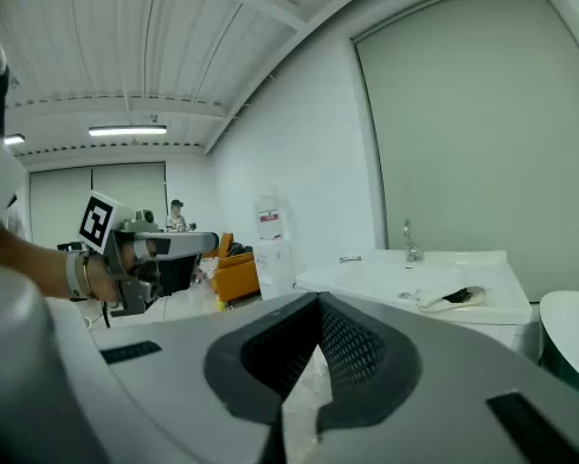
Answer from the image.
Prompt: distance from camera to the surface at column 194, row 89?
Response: Approximately 1.901 metres.

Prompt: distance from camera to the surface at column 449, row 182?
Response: Approximately 0.781 metres.

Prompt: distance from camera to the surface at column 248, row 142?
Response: Approximately 2.350 metres.

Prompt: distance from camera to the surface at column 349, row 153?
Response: Approximately 1.133 metres.

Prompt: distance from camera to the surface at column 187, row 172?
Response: Approximately 3.822 metres.

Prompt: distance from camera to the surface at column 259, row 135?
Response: Approximately 2.068 metres.

